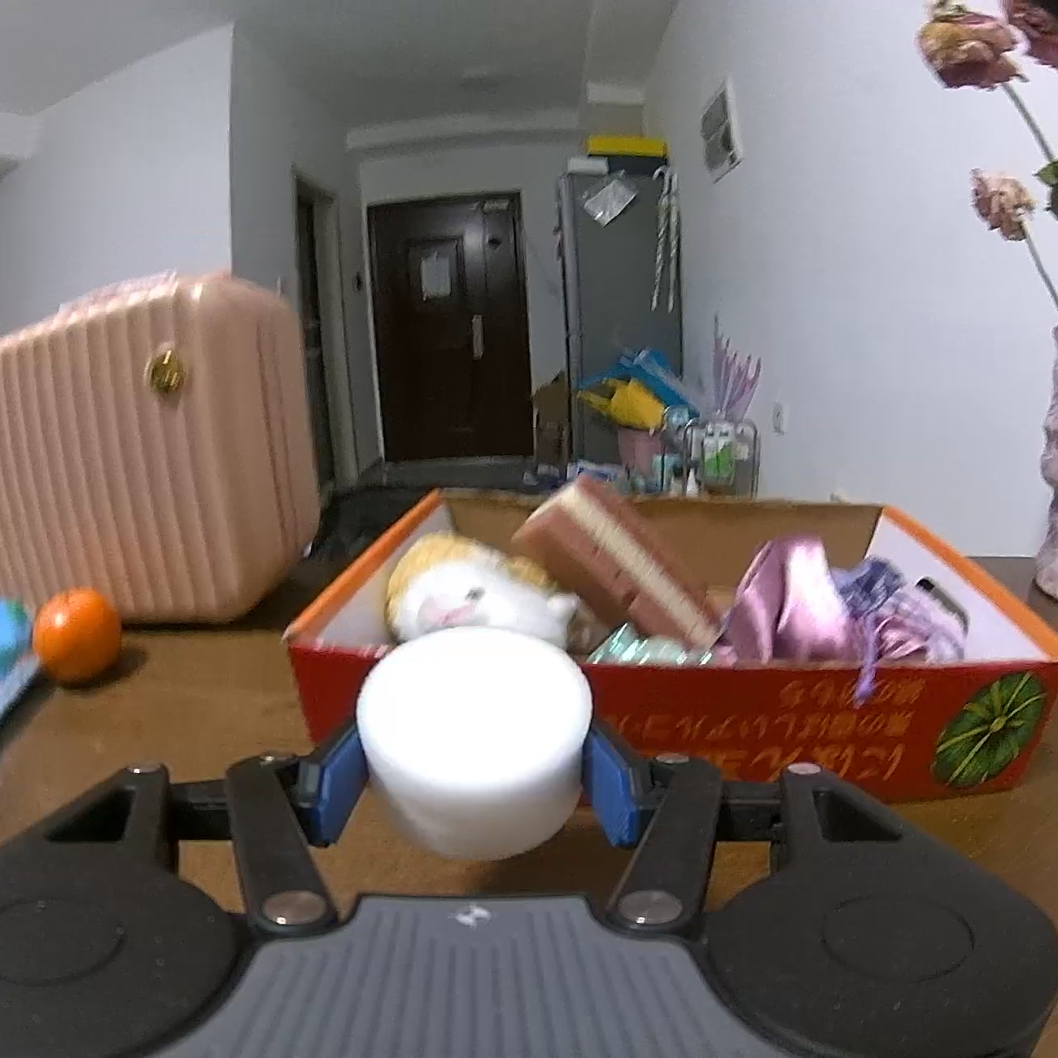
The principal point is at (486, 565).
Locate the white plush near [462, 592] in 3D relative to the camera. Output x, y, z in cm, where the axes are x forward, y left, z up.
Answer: (23.7, 0.5, -0.2)
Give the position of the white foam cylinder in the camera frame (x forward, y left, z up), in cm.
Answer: (12.5, 0.1, -2.8)
